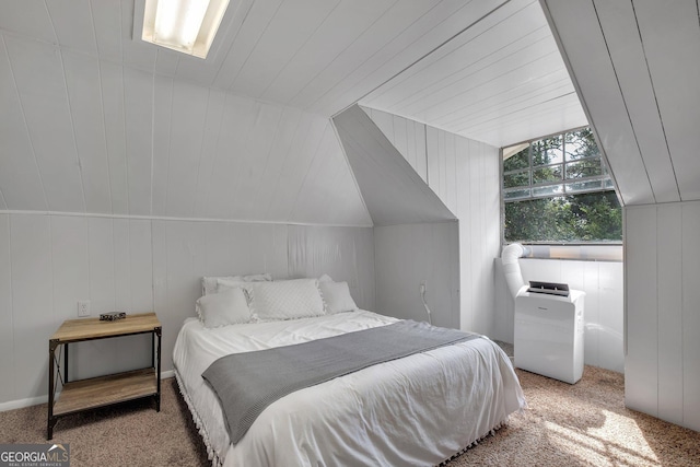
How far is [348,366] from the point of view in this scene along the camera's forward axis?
174cm

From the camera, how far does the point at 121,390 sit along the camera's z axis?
2.37 metres

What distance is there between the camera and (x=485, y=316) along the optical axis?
362cm

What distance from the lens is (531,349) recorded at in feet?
9.75

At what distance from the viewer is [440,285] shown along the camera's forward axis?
3.51 meters

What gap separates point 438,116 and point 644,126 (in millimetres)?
1443

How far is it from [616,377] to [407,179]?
2473 mm

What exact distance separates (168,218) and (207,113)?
1121mm

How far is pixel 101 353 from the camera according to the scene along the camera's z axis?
8.86ft

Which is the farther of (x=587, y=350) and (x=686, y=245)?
(x=587, y=350)

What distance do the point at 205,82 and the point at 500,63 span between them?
186 cm

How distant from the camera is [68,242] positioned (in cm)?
261

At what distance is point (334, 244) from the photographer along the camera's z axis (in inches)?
160

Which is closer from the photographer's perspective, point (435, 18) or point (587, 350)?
point (435, 18)

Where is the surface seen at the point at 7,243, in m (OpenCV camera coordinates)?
(-2.45, 0.07, 2.39)

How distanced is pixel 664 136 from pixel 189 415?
3.30 meters

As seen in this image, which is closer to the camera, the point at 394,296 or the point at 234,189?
the point at 234,189

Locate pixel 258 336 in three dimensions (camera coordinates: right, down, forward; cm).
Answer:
(-66, 74, 240)

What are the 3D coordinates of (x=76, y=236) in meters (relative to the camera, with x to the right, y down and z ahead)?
(-2.16, 0.03, 2.64)

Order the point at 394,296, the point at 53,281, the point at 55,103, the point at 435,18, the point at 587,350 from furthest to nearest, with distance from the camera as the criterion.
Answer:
the point at 394,296, the point at 587,350, the point at 53,281, the point at 55,103, the point at 435,18

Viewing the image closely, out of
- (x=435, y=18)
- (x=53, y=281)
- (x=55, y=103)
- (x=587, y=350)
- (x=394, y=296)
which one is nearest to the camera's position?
(x=435, y=18)

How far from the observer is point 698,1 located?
118 centimetres

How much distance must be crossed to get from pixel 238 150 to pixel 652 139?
8.88 feet
